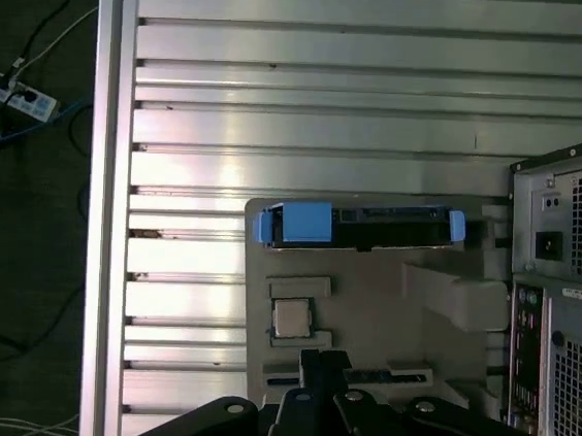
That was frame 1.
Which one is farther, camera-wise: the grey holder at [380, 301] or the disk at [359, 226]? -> The grey holder
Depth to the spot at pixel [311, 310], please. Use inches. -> Approx. 14 inches
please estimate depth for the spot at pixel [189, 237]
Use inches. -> Approx. 15 inches
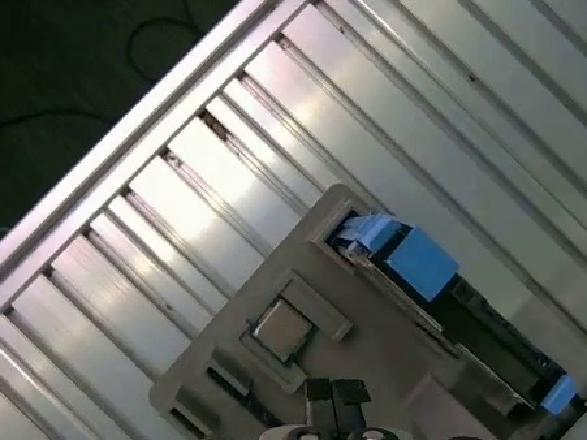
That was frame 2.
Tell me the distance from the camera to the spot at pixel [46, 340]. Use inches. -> Approx. 15 inches
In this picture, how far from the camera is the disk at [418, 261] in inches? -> Approx. 9 inches
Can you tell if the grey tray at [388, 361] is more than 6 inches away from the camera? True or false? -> True
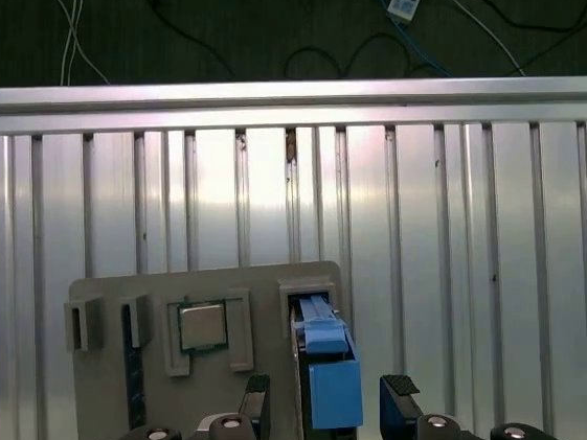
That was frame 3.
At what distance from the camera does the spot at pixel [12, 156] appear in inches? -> Approx. 13 inches
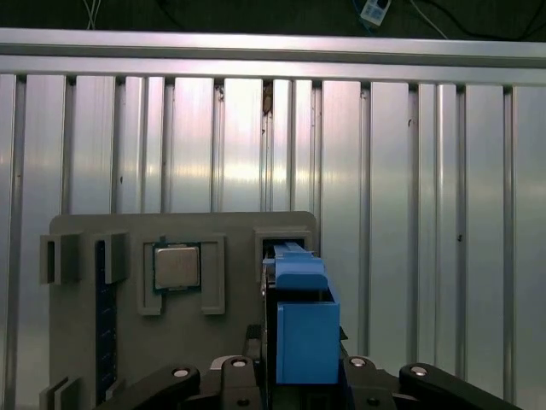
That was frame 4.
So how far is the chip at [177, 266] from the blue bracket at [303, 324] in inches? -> Approx. 6 inches
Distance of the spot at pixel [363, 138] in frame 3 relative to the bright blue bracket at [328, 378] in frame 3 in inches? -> Approx. 9 inches
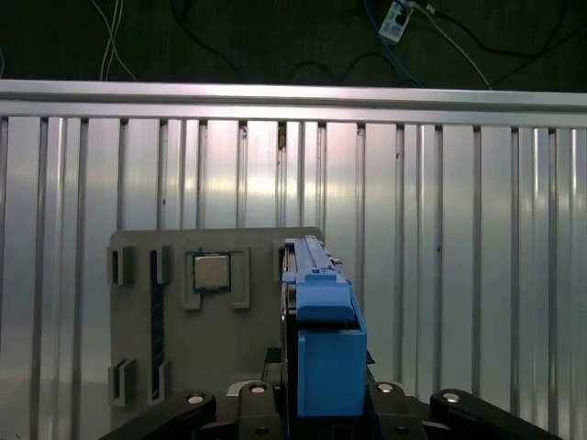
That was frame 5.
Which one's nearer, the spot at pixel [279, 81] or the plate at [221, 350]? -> The plate at [221, 350]
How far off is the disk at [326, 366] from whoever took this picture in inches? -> Approx. 4 inches
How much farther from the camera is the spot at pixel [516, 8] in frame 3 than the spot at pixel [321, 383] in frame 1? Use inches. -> 43 inches
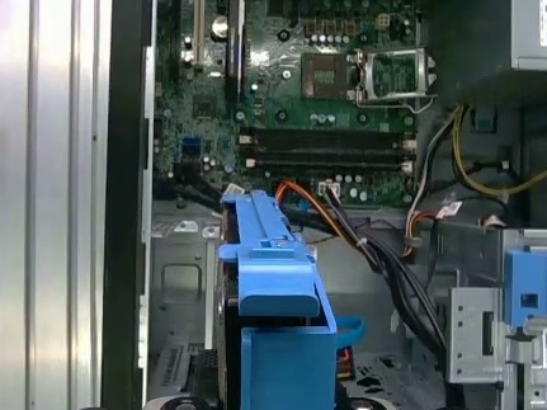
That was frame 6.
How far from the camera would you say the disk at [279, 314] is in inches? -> Approx. 4 inches
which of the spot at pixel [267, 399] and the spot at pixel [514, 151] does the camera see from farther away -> The spot at pixel [514, 151]
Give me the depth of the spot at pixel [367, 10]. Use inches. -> Approx. 18 inches
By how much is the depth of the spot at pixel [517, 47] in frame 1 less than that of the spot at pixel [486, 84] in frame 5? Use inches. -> 34 inches
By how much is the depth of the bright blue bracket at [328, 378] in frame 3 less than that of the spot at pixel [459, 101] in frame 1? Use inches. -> 9 inches
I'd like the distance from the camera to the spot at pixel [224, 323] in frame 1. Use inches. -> Approx. 15 inches
